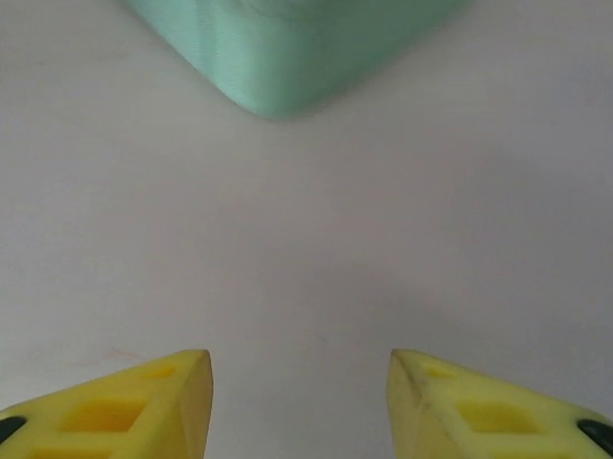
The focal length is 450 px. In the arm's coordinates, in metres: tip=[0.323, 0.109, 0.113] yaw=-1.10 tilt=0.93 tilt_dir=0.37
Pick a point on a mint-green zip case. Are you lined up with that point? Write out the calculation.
Mint-green zip case: at (280, 23)
Going straight down, the gripper lands at: (267, 399)
Offset right in the image: about -0.004 m
Offset up in the image: about 0.139 m
Image right, in the arm's axes = (cos(yaw), sin(yaw)) = (cos(-1.10), sin(-1.10)) = (0.454, -0.891)
Image up, in the arm's axes = (-sin(yaw), cos(yaw)) = (0.891, 0.454)
Move = offset right * image right + offset up * image up = -0.004 * (0.454, -0.891) + 0.139 * (0.891, 0.454) = (0.122, 0.067) m
Target = tip + move = (0.323, 0.109) + (0.122, 0.067) = (0.445, 0.176) m
Length of the move = sqrt(0.122^2 + 0.067^2) = 0.139 m
Lined up (within 0.02 m)? 0.139 >= 0.02, so no
